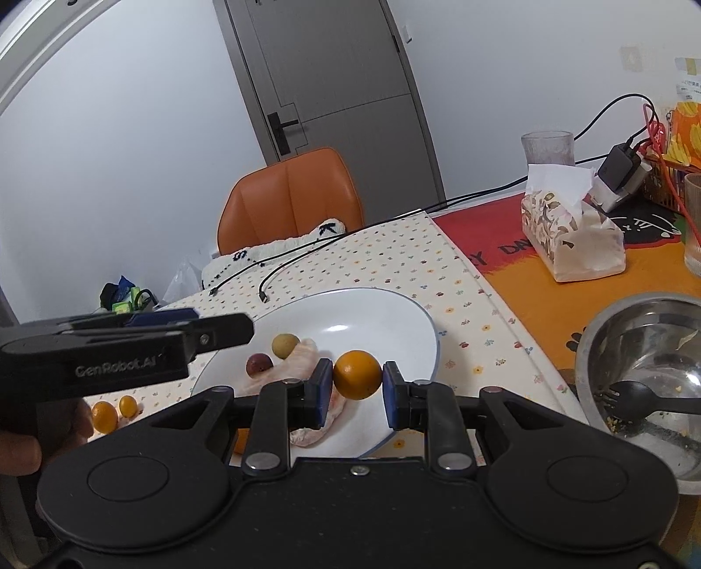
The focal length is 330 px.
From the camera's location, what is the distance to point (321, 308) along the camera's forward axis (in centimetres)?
31.9

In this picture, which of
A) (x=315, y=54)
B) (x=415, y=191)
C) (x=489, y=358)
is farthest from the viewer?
(x=415, y=191)

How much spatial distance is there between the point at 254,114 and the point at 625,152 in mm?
1626

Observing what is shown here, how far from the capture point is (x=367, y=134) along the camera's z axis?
159.0cm

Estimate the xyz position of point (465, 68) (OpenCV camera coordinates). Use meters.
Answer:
(0.391, -0.822, 0.970)

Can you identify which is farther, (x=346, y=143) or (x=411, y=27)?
(x=346, y=143)

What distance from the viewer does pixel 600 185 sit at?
37.2 cm

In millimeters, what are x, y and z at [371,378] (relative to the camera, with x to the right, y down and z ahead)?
(4, 37, 131)

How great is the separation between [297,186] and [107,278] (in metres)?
1.694

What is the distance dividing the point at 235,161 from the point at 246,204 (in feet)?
2.685

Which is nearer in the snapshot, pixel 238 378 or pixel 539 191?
pixel 238 378

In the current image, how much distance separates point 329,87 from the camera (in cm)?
145.3

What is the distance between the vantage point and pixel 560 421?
0.064m

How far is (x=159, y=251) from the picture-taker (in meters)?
1.686

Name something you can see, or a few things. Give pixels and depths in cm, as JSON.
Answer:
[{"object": "white plate", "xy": [407, 315], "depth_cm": 26.1}, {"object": "small orange fruit", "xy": [357, 374], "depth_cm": 13.0}]

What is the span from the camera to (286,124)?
1.506 metres

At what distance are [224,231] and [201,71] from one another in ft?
3.735

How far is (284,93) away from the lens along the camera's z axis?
1430 mm
